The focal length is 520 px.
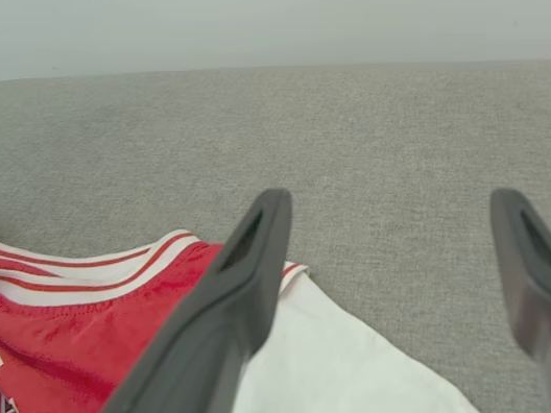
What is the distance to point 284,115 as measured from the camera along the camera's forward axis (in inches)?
16.71

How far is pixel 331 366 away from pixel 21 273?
0.601ft

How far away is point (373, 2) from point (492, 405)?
503mm

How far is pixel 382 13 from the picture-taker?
594mm

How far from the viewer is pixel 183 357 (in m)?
0.07

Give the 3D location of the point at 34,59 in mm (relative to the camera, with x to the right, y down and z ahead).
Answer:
(-358, -224, 842)

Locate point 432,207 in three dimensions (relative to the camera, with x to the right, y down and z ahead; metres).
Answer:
(0.094, 0.001, 0.299)

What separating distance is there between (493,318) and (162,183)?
24.8 centimetres

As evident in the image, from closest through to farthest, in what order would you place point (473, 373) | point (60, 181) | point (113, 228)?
1. point (473, 373)
2. point (113, 228)
3. point (60, 181)

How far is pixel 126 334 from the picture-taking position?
0.27 metres

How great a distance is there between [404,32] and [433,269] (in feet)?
1.39

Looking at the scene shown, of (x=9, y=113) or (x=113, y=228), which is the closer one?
(x=113, y=228)

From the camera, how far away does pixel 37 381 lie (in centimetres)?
26.6

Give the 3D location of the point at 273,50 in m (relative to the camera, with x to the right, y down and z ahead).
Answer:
(-0.002, -0.208, 0.683)

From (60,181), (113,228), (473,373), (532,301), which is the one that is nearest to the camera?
(532,301)

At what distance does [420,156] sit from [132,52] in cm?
55.5

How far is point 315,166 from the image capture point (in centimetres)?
35.9

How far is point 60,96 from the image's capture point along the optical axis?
1.885 ft

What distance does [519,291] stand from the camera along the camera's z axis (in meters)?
0.08

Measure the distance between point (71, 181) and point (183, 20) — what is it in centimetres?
36.2

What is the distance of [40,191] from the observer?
16.51 inches

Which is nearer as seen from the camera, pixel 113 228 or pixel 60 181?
pixel 113 228

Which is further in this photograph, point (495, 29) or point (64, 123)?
point (495, 29)
